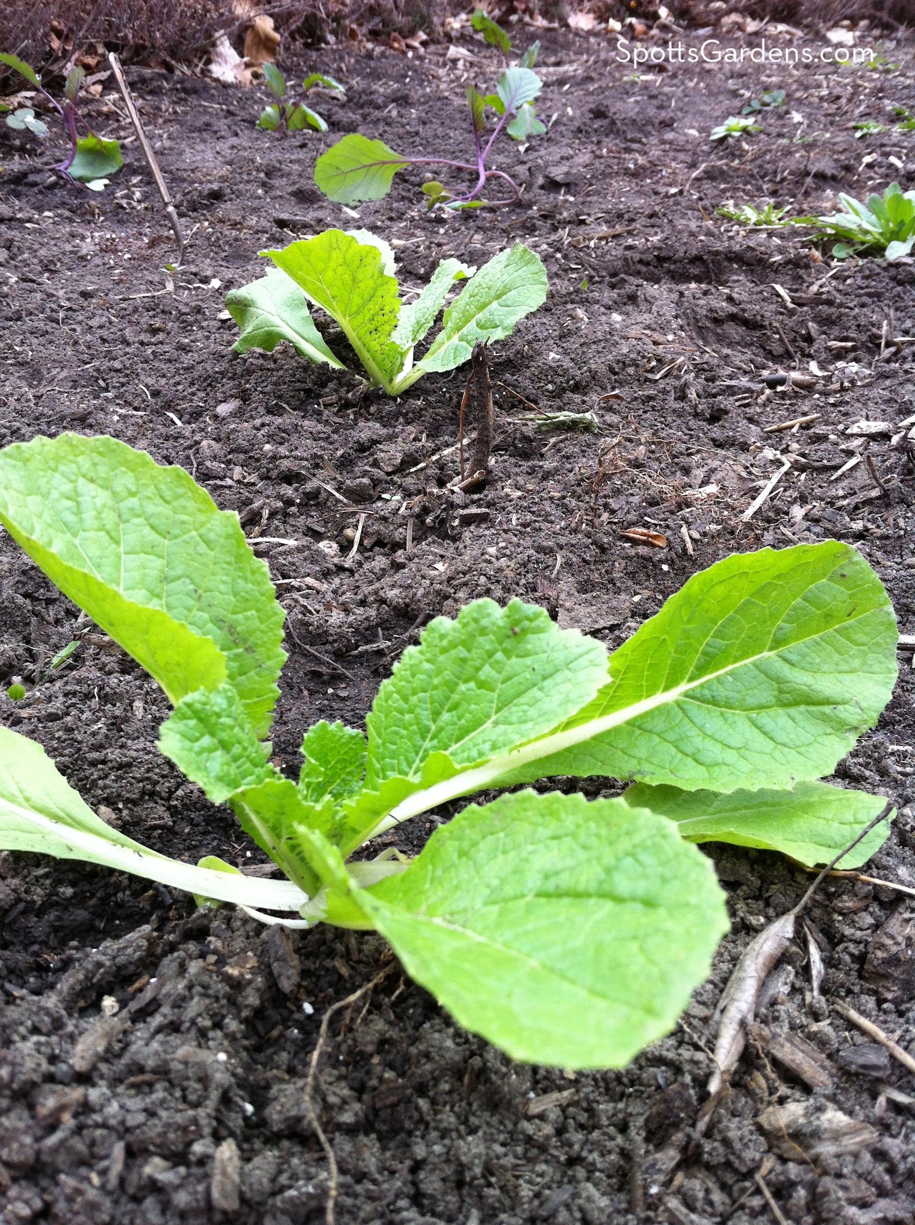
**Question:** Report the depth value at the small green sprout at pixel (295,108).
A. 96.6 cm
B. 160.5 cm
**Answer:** A.

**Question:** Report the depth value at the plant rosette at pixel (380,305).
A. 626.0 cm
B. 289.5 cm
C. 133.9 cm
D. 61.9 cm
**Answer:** D.

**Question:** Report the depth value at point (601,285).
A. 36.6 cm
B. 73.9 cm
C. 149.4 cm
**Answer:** B.

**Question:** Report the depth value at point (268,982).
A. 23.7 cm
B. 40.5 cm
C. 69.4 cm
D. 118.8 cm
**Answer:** B.

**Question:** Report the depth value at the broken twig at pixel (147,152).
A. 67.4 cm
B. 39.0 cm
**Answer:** A.

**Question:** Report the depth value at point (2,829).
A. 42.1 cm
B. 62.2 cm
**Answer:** A.

